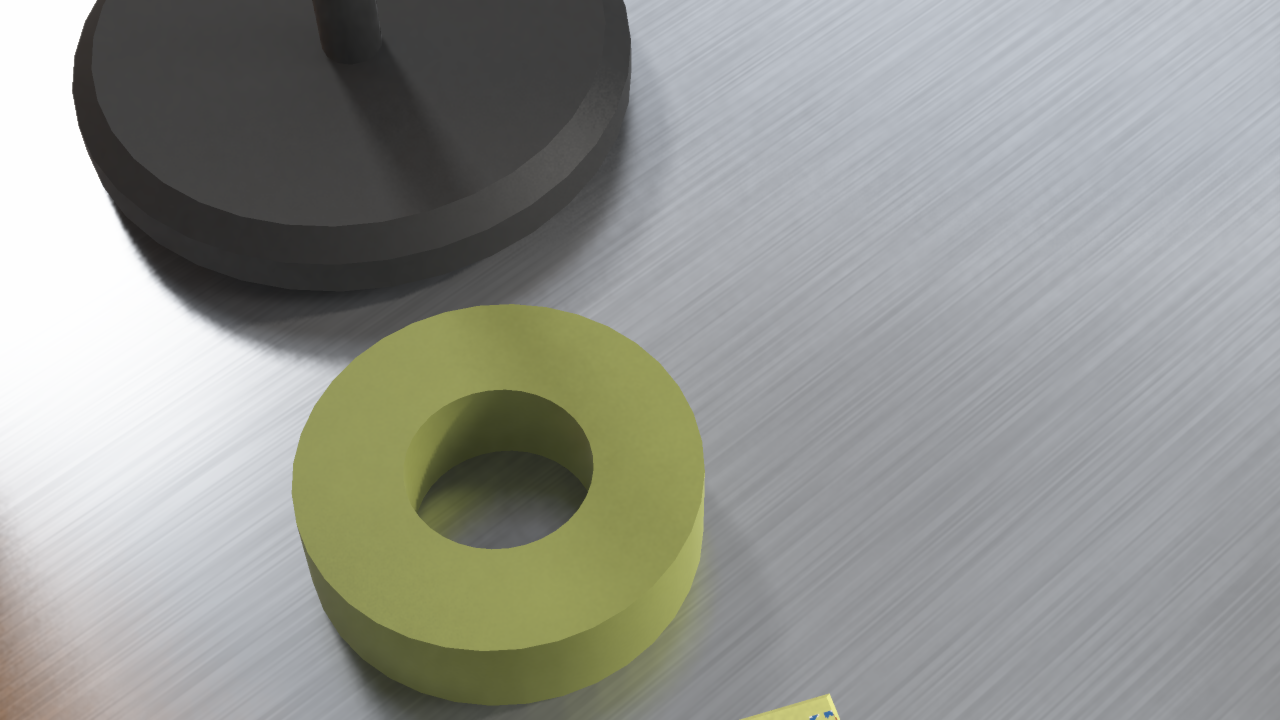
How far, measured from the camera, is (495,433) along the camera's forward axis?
364mm

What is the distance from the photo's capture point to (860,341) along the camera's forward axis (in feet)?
1.25

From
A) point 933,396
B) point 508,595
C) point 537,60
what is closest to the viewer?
point 508,595

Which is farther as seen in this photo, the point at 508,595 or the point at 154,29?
the point at 154,29

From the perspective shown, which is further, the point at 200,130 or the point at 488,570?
the point at 200,130

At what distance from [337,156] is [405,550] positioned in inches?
3.51

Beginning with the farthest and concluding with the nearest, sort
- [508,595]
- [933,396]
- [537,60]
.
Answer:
[537,60], [933,396], [508,595]

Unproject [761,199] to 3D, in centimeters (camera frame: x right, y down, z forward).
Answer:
(2.4, -3.2, 40.3)

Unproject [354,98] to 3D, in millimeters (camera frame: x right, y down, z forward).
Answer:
(-55, -51, 396)

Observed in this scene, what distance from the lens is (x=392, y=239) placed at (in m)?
0.38

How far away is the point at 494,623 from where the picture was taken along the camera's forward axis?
326mm

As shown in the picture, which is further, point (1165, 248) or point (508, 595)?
point (1165, 248)

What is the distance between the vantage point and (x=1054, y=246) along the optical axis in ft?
1.30

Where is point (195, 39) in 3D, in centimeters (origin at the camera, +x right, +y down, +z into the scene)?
(-8.8, -6.4, 40.6)

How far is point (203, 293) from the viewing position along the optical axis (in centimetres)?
39.1

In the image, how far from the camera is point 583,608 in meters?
0.33

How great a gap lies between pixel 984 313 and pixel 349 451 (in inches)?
4.85

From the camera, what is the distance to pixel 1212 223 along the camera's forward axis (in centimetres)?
39.8

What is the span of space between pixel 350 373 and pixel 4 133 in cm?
11.0

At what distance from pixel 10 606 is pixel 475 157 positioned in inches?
4.60

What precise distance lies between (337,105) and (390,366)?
65 millimetres

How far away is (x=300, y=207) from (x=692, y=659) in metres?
0.11

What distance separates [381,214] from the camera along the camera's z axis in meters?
0.38
